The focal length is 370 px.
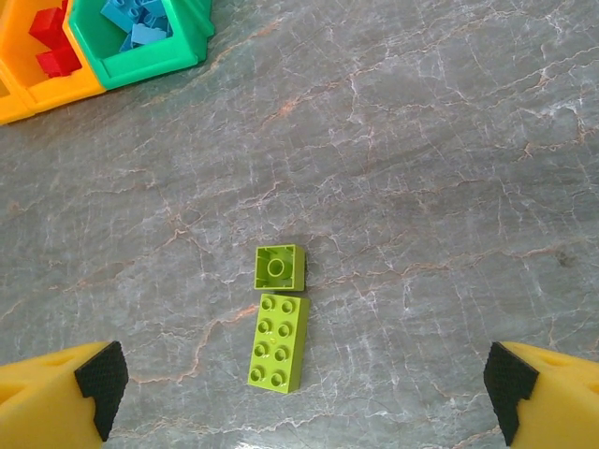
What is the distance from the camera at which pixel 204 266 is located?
317 mm

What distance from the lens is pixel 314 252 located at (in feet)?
0.923

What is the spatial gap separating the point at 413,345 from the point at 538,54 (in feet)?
0.726

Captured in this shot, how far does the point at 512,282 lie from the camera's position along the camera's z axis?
0.225 metres

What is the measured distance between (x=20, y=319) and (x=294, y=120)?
36.3cm

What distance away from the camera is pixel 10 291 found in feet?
1.346

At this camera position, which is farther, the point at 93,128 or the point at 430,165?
the point at 93,128

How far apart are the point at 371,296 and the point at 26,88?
45.8 cm

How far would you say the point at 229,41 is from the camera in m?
0.382

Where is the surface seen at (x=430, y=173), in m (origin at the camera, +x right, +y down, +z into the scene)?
(0.092, -0.035, 0.263)

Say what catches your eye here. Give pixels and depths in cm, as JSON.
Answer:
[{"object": "green bin", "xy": [140, 71], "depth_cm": 36.9}, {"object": "small brick", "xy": [279, 266], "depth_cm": 27.4}, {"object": "long brick", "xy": [277, 341], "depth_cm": 25.3}, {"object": "table", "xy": [450, 168], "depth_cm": 25.8}]

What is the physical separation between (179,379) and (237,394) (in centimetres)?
5.6

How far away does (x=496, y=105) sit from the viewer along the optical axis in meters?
0.258

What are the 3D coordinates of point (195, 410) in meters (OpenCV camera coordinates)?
(-0.085, 0.148, 0.284)

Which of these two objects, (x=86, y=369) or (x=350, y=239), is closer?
(x=86, y=369)

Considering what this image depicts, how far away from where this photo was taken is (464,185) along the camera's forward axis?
0.825 feet

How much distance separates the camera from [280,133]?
324 mm

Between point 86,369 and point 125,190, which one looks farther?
point 125,190
